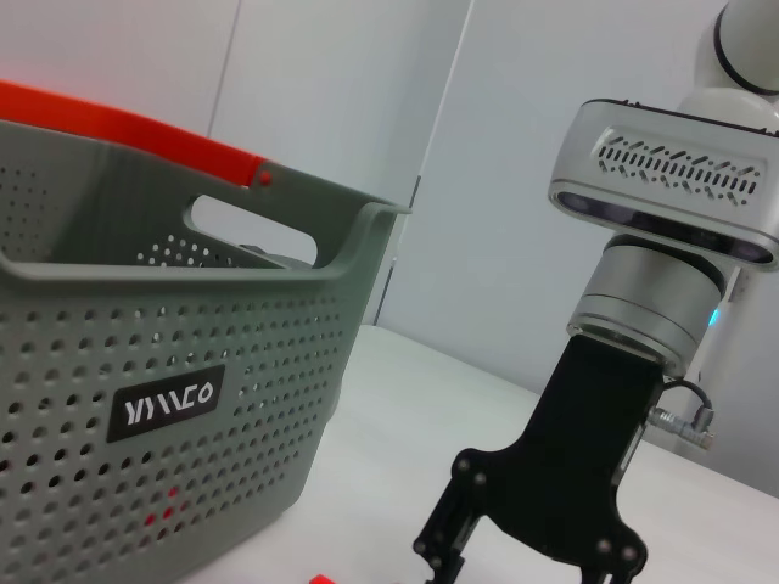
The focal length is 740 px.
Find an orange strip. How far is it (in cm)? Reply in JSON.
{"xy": [28, 106], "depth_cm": 47.4}
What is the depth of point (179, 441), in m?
0.307
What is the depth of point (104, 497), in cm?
28.0
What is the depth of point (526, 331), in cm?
92.3
